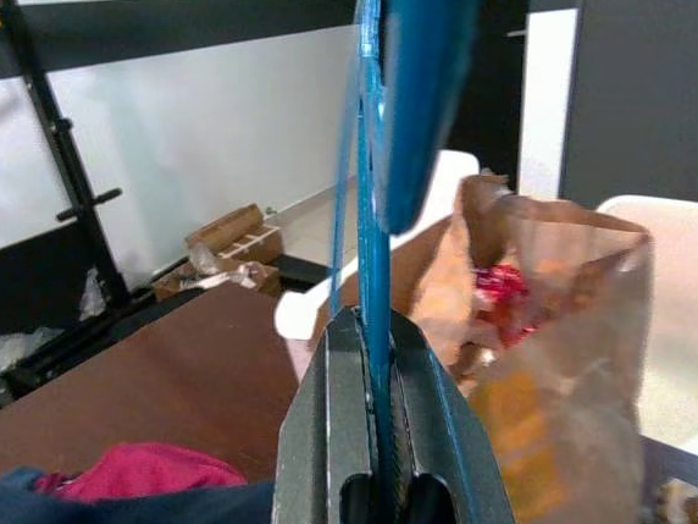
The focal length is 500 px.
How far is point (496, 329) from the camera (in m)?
0.266
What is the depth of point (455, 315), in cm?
25.9
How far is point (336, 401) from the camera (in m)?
0.077
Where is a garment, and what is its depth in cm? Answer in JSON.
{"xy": [139, 469], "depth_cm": 45.3}
